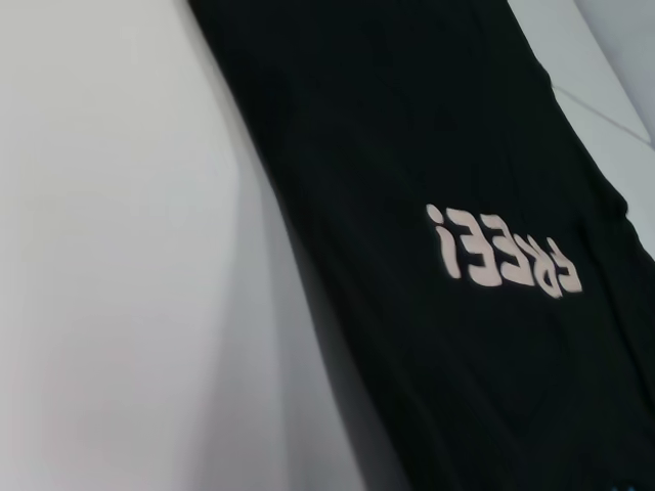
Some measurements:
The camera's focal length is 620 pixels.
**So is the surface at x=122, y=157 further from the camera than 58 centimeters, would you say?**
No.

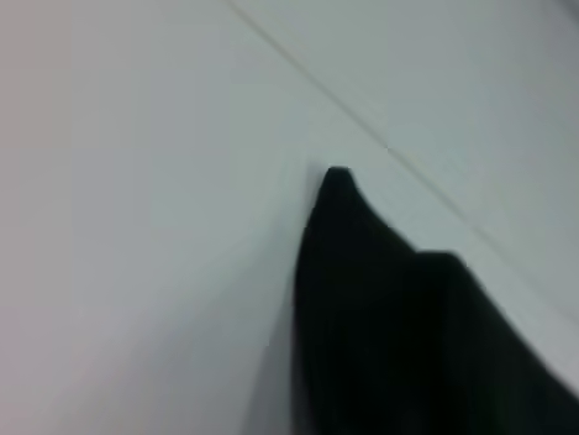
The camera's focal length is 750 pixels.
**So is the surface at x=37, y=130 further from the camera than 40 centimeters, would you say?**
No.

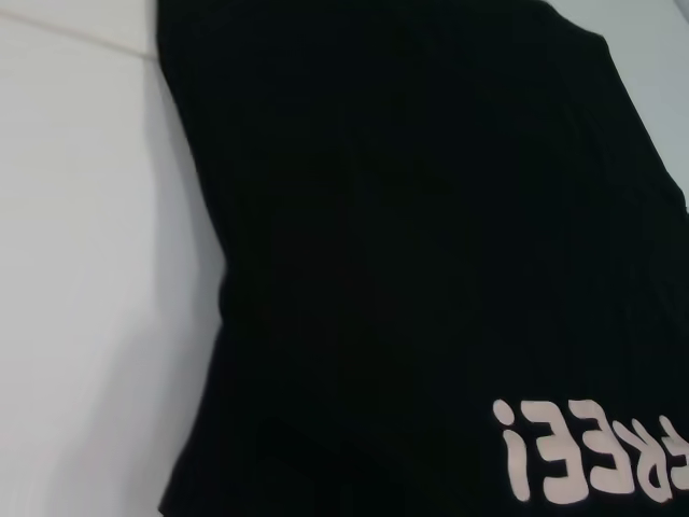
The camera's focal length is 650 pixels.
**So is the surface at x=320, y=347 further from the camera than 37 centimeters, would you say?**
No.

